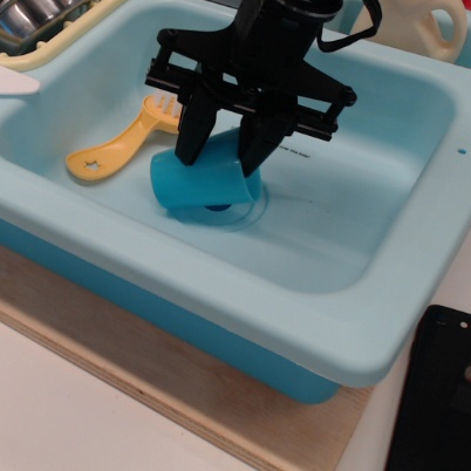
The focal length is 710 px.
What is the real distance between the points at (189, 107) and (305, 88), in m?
0.057
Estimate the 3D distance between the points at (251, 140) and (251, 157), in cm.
1.0
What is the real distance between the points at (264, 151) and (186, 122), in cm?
4.3
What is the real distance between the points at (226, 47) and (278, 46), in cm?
3.1
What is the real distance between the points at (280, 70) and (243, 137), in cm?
6.6
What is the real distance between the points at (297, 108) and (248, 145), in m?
0.035
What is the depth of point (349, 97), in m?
0.348
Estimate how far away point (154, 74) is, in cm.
34.7
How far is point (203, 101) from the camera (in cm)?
34.4
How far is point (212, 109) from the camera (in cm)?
34.7
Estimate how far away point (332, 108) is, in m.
0.357
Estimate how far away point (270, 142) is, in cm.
36.0
